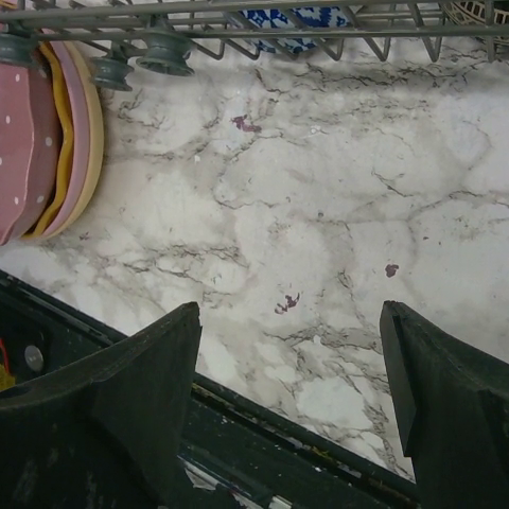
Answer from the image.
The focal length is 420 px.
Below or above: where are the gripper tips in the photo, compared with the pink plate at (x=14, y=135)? Below.
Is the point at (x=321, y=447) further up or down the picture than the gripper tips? Down.
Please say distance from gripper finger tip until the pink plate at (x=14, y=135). 31.0 centimetres.
